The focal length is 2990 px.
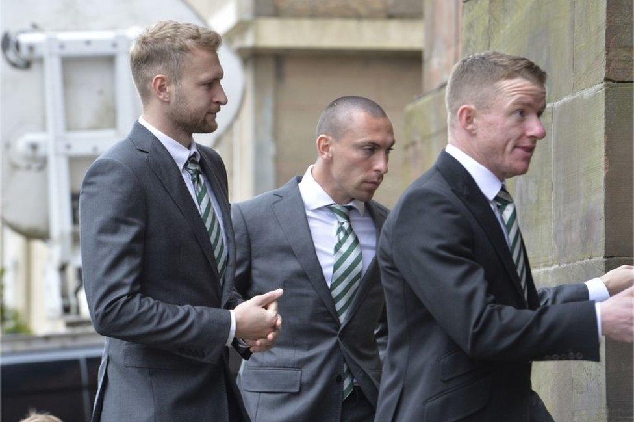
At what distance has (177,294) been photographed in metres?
9.45

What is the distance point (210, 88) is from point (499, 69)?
134 cm

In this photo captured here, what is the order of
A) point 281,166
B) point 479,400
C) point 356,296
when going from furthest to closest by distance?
point 281,166
point 356,296
point 479,400

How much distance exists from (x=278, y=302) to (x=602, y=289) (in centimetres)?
279

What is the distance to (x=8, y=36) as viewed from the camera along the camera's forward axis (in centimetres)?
1820

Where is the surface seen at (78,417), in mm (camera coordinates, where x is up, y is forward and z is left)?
(-1237, 17906, 1425)

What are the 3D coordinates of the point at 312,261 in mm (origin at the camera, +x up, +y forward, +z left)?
(-198, 11828, 19)

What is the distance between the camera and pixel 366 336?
11.8 meters

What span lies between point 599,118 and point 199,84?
2314mm

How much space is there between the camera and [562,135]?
12.3 m

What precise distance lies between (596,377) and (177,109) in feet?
8.31

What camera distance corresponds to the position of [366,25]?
28984 mm

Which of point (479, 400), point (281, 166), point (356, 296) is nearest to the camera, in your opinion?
point (479, 400)

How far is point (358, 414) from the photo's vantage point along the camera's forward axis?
11.7 metres

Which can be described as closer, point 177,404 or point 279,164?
point 177,404

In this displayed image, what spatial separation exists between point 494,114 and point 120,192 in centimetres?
128

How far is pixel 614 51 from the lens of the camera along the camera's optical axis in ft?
37.5

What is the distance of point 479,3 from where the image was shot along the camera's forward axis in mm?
14727

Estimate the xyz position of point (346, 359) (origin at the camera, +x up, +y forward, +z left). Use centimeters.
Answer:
(-58, 1169, -12)

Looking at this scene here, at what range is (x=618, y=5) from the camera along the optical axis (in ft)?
37.4

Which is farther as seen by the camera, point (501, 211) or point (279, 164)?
point (279, 164)

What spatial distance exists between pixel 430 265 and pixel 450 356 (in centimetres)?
29

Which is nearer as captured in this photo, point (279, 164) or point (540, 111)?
point (540, 111)
